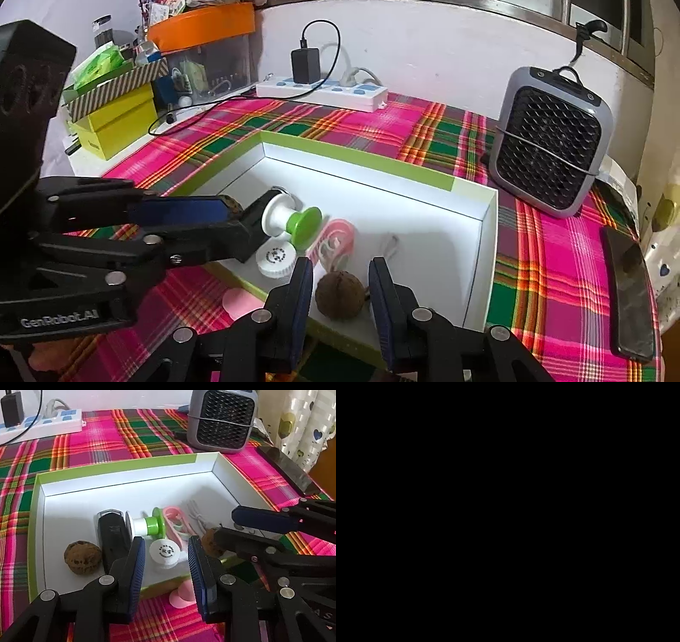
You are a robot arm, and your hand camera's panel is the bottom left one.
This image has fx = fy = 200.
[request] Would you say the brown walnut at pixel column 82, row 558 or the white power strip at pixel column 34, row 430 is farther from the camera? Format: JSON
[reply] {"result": "white power strip"}
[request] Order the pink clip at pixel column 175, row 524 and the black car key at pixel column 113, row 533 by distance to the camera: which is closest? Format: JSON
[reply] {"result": "black car key"}
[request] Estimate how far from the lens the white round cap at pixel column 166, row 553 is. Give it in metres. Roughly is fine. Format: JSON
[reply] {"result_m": 0.16}
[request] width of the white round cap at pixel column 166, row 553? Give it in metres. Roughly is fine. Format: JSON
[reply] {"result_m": 0.03}
